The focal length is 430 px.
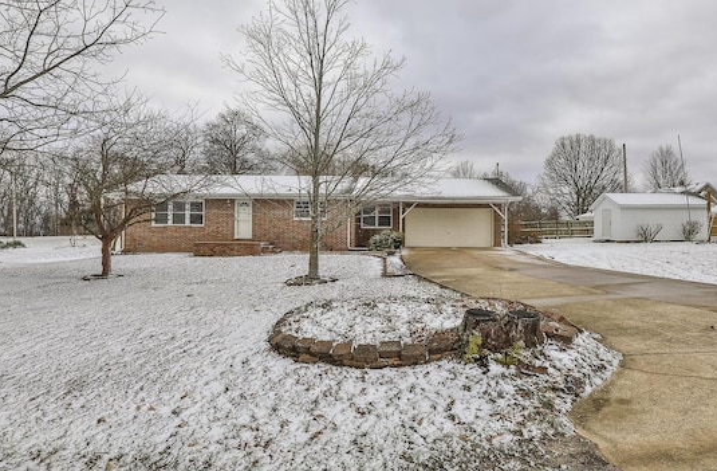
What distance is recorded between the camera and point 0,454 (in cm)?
273

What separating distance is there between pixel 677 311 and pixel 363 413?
425cm

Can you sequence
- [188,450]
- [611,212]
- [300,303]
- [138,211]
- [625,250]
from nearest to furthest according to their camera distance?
1. [188,450]
2. [300,303]
3. [138,211]
4. [625,250]
5. [611,212]

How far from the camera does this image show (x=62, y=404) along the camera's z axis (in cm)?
329

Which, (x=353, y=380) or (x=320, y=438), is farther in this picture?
(x=353, y=380)

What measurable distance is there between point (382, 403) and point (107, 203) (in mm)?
9175

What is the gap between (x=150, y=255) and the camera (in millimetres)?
15196

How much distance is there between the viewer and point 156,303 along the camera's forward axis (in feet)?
20.6

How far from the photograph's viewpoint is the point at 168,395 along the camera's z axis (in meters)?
3.33

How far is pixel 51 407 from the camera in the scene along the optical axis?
3260 mm

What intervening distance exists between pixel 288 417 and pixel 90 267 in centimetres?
1097

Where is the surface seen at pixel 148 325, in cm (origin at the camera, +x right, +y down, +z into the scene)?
(-239, 102, 506)

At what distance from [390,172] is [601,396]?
18.1 feet

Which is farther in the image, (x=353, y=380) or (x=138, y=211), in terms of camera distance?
(x=138, y=211)

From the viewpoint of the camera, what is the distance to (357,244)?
17034 mm

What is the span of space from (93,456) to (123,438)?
0.65 ft

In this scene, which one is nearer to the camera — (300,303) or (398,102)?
(300,303)

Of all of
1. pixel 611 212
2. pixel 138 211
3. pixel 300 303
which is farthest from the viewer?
pixel 611 212

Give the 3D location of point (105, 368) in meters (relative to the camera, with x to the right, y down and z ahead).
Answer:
(-2.19, 1.15, 3.87)

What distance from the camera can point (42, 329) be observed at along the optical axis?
16.8 feet

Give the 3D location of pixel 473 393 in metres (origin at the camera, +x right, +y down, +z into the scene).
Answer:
(0.81, 1.11, 2.99)

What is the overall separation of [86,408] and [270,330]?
1.69 m

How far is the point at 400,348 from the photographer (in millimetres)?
3486
